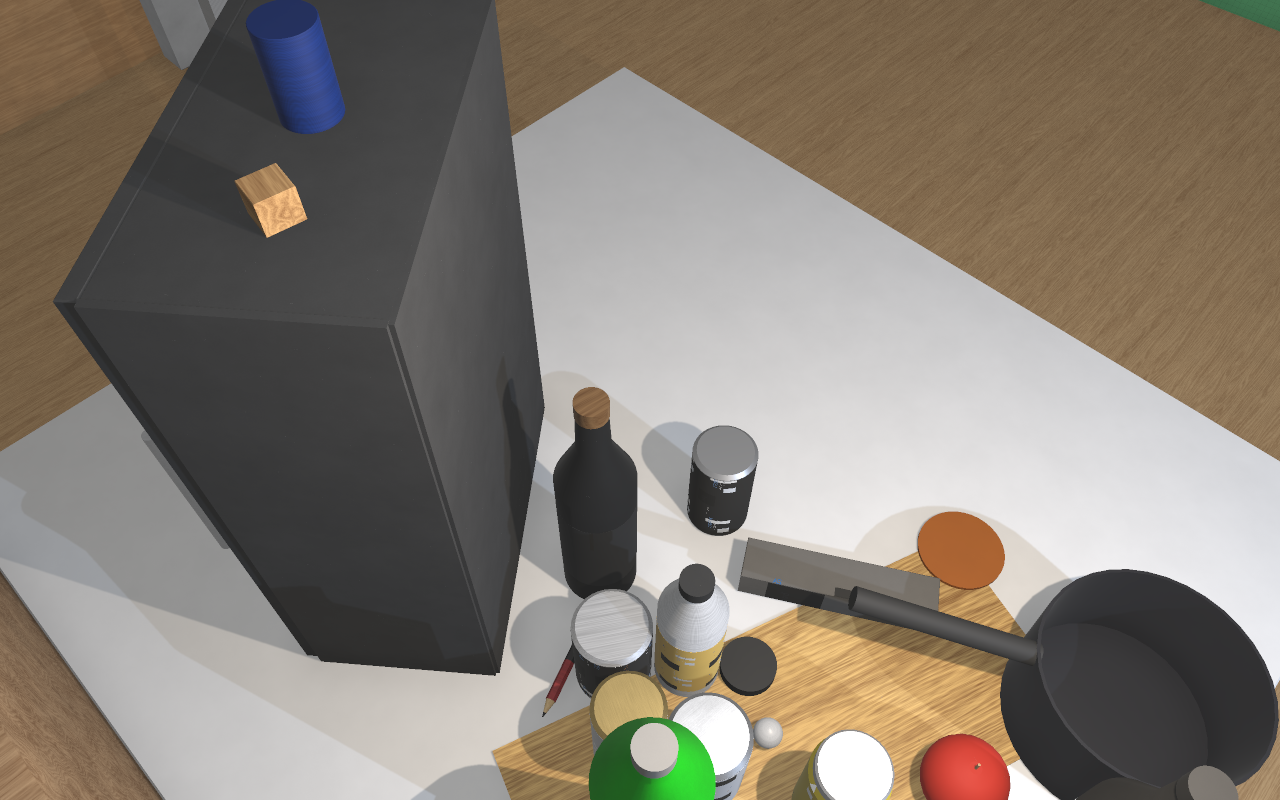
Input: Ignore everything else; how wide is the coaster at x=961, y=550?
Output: Probably around 9.1cm.
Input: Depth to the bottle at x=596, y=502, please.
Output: 84.4cm.
